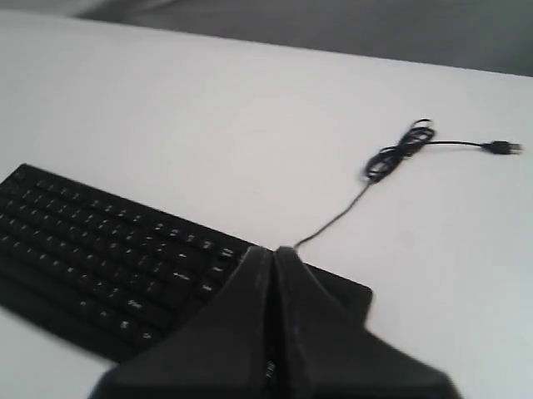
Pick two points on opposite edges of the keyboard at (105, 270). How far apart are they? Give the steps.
Real size ≈ 14.7 cm
Opposite edges: (79, 346), (130, 201)
Size in pixels = sqrt((130 - 79)^2 + (346 - 201)^2) = 154 px
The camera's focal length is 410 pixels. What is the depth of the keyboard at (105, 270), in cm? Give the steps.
Distance from the camera = focal length * real size / size in pixels = 410 * 14.7 / 154 = 39.1 cm
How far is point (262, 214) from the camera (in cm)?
43.2
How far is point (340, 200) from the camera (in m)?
0.432
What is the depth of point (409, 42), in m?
0.767
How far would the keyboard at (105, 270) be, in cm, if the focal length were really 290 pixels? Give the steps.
Distance from the camera = focal length * real size / size in pixels = 290 * 14.7 / 154 = 27.7 cm
